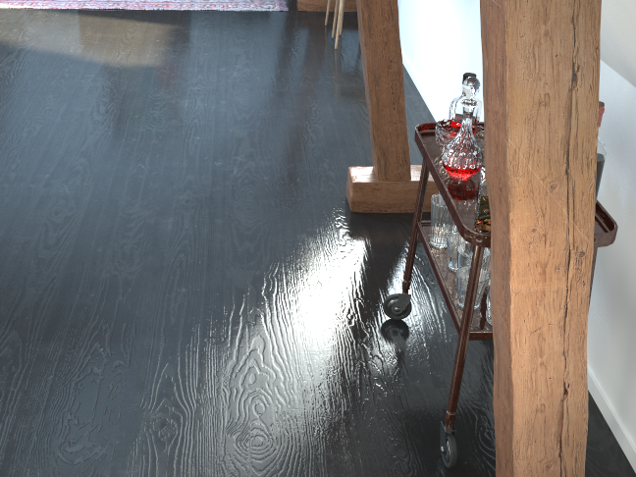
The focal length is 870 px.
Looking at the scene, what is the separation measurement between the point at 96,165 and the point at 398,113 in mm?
1513

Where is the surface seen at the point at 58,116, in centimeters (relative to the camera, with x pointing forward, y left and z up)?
(473, 142, 67)

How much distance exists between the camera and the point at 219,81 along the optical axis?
534 centimetres

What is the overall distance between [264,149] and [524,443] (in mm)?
2886

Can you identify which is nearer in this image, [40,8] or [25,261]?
[25,261]

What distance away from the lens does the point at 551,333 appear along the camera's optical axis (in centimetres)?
162

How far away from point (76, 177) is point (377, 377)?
1961 mm

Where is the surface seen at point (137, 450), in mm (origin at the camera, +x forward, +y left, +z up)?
(2457, 510, -599)

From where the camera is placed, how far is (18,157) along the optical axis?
4219 millimetres

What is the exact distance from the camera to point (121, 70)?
548cm

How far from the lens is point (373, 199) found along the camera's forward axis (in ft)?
12.5

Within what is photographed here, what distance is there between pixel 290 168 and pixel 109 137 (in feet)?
3.26

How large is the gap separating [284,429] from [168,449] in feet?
1.12

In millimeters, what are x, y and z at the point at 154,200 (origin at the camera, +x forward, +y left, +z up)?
(3858, 728, 168)

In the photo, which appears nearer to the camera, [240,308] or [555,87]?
[555,87]

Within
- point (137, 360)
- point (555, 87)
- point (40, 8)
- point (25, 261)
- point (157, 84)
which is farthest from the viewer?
point (40, 8)

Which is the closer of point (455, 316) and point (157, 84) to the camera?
point (455, 316)

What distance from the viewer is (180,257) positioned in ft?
11.2

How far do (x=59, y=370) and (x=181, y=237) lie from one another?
95cm

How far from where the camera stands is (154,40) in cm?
608

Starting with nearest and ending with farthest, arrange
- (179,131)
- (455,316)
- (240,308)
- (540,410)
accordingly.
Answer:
(540,410), (455,316), (240,308), (179,131)

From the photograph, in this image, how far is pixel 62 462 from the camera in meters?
2.40

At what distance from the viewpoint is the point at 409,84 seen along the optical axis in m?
5.41
